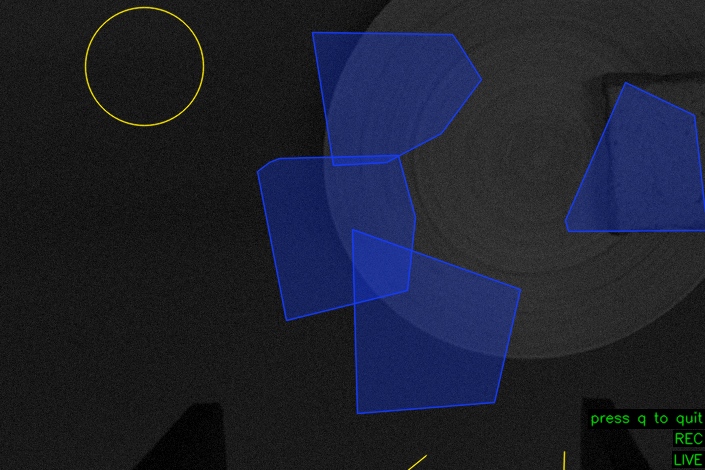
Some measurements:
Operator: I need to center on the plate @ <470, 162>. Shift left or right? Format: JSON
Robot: {"estimate": "right"}
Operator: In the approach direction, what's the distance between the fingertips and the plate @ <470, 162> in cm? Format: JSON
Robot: {"estimate_cm": 27.6}
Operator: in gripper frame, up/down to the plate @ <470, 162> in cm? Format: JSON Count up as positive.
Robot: {"up_cm": 5.4}
